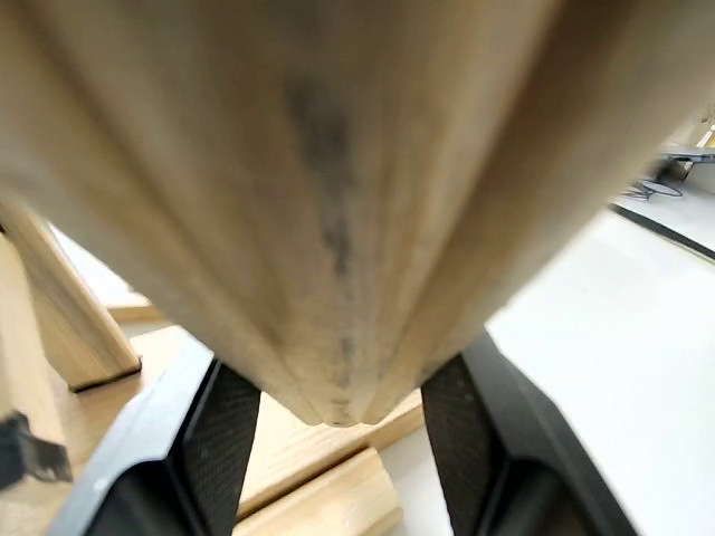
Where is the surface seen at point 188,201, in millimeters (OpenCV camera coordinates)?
(-19, -10, 39)

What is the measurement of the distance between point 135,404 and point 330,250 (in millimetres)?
47

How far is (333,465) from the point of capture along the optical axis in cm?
17.6

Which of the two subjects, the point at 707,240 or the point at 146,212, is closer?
the point at 146,212

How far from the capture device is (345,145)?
34 mm

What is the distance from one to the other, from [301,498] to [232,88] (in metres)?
0.18

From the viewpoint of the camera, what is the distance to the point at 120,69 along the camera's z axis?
0.101 ft

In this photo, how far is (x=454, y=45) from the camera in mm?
29

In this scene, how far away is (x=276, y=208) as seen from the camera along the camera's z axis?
39 mm

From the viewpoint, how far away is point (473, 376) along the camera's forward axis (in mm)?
63

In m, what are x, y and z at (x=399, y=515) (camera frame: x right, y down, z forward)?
(0.023, 0.111, 0.165)

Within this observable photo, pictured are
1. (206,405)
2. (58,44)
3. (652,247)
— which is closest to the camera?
(58,44)

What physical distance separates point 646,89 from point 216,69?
1.60 inches

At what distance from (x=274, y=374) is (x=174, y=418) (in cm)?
1.9

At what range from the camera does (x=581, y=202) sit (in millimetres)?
41

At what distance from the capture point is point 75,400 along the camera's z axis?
18.8cm

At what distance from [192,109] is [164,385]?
0.05m

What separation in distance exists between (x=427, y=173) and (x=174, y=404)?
57mm

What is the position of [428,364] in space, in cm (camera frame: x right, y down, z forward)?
(1.6, 1.6, 7.1)

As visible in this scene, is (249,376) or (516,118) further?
(249,376)

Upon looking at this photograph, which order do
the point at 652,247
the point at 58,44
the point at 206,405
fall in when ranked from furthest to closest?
the point at 652,247
the point at 206,405
the point at 58,44

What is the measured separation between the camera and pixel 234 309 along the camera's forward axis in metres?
0.05

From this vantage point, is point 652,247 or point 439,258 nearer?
point 439,258
